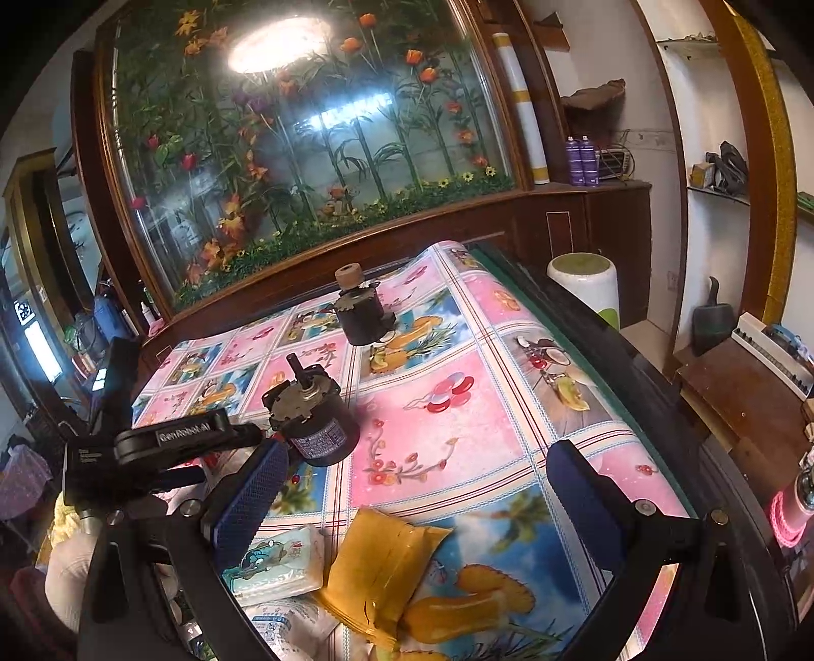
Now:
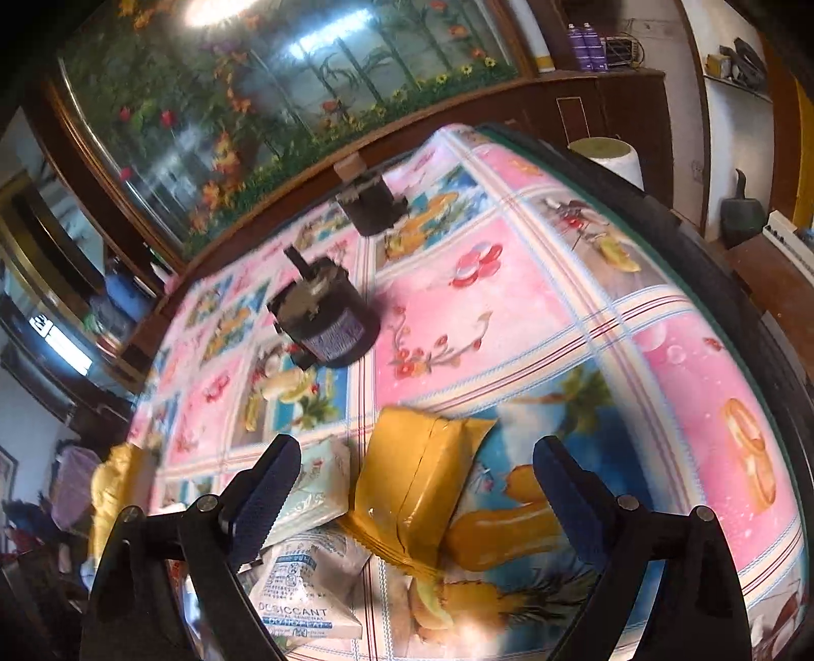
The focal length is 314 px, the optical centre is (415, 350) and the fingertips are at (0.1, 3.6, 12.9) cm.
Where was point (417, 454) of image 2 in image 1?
[386, 549]
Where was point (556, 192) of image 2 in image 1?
[528, 330]
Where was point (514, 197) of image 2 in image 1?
[490, 332]
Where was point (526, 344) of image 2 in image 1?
[483, 469]
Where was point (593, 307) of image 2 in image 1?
[542, 442]
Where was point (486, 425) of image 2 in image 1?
[444, 532]
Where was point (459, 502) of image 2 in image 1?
[416, 589]
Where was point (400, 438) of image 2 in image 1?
[372, 535]
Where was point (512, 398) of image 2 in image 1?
[466, 512]
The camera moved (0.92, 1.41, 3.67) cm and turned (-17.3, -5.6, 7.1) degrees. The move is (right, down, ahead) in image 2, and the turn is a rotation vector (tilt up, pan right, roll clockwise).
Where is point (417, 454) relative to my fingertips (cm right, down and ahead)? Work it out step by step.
Same point in image 1: (386, 549)
Lens distortion: too large to triangulate
Estimated depth ≈ 12.9 cm
Right of the camera = (x − centre x) × depth ÷ focal length = (417 − 415) × 12.9 ÷ 314 = 0.1 cm
Down from the camera = (y − centre y) × depth ÷ focal length = (454 − 350) × 12.9 ÷ 314 = 4.3 cm
From the fingertips = (right, down, depth) − fingertips = (0.1, 4.3, 12.9) − (0.1, 3.6, 12.9) = (0.0, 0.7, 0.0) cm
Between the fingers? yes
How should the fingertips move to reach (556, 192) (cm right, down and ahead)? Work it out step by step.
Same point in image 1: (528, 330)
Lens distortion: too large to triangulate
Estimated depth ≈ 21.4 cm
Right of the camera ≈ 11.5 cm
Down from the camera ≈ -12.9 cm
From the fingertips = (right, down, depth) − fingertips = (11.5, -12.9, 21.4) − (0.1, 3.6, 12.9) = (11.4, -16.5, 8.5) cm
Between the fingers? no
